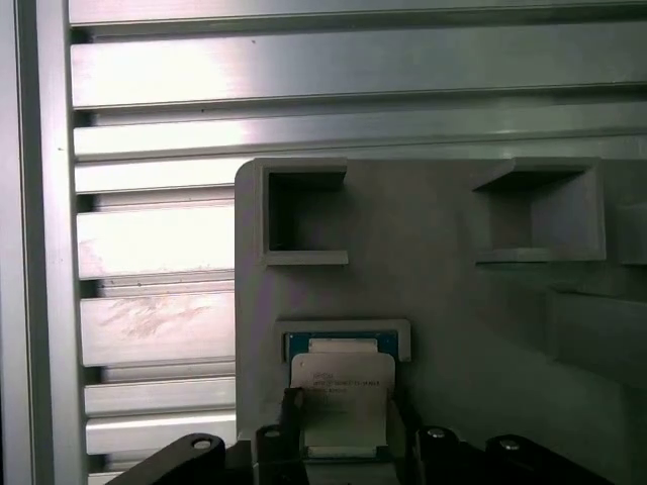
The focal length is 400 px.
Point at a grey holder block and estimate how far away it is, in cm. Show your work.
Position in the image: (544, 204)
Edge pixels: (482, 212), (602, 208)
Apparent span = √((602 − 482)² + (212 − 208)²) = 120 px
True span ≈ 4.8 cm
Depth = focal length × true span / apparent span = 400 × 4.8 / 120 = 16.0 cm
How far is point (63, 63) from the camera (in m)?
0.187
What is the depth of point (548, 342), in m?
0.181
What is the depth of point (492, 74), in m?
0.191
